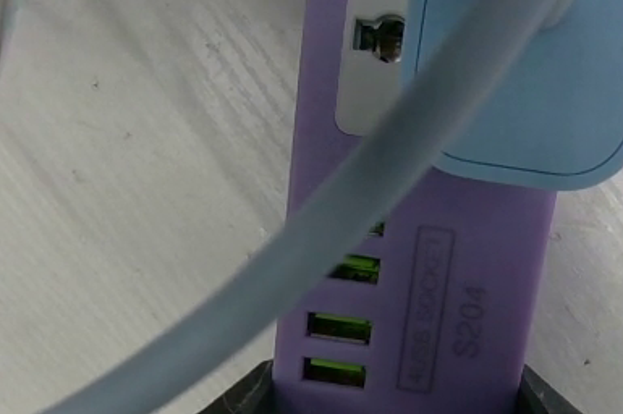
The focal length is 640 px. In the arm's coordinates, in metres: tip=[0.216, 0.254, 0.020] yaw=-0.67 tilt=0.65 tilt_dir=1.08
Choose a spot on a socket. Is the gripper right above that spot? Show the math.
Socket: pixel (413, 340)
Spot straight below the gripper: (395, 377)
Offset right in the image ~ 0.007 m
Offset up in the image ~ 0.016 m
Image right, in the arm's axes = (cos(yaw), sin(yaw)) = (cos(-0.67), sin(-0.67)) = (0.784, -0.621)
Image up, in the arm's axes = (-sin(yaw), cos(yaw)) = (0.621, 0.784)
Move = offset right * image right + offset up * image up = 0.007 * (0.784, -0.621) + 0.016 * (0.621, 0.784) = (0.015, 0.008) m
Target = tip + move = (0.216, 0.254) + (0.015, 0.008) = (0.231, 0.262) m
Length of the move = sqrt(0.015**2 + 0.008**2) = 0.017 m
Lined up (within 0.02 m)? 0.017 < 0.02, so yes
